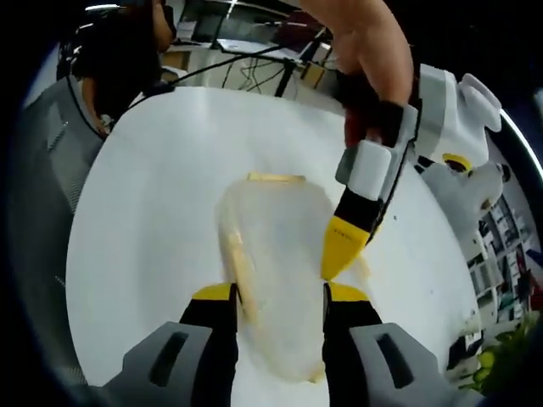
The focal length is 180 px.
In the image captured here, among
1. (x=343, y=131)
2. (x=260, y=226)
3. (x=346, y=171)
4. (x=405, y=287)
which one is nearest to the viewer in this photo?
(x=346, y=171)

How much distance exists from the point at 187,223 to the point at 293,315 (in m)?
0.16

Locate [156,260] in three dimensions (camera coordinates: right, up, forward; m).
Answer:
(-0.127, -0.056, 0.149)

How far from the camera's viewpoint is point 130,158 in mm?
200

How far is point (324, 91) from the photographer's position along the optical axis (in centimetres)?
416.1

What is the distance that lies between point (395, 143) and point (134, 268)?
242 mm

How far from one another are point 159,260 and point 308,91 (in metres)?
4.70

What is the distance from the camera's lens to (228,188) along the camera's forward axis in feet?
0.78

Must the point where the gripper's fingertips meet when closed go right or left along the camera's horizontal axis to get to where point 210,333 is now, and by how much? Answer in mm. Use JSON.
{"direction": "left", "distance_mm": 38}

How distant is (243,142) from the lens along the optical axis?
31.1 cm

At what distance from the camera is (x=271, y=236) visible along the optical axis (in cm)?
21.8

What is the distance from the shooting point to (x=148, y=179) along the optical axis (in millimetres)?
196

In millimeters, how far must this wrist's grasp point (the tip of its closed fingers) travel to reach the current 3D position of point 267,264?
72

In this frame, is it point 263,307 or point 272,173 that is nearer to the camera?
point 263,307

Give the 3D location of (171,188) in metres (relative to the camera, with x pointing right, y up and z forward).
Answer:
(-0.139, 0.023, 0.204)

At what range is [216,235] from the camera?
19.3 centimetres

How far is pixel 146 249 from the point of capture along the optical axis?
0.15m

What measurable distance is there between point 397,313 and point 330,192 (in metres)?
0.25

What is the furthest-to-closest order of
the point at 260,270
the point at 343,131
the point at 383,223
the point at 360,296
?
1. the point at 343,131
2. the point at 383,223
3. the point at 260,270
4. the point at 360,296

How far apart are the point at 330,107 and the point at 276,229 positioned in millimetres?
4239

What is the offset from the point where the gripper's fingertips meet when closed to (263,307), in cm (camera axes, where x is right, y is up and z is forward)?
(-2.7, -4.9, 3.7)

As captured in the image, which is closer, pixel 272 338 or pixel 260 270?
pixel 272 338

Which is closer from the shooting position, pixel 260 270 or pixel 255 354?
pixel 255 354

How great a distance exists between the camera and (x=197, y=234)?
0.18 meters

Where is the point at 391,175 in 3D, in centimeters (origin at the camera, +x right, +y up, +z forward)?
(6.2, 1.7, 8.4)

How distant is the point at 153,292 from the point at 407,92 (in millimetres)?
262

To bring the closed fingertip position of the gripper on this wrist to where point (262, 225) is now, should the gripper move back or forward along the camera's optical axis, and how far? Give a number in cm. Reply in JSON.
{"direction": "forward", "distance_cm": 9.5}
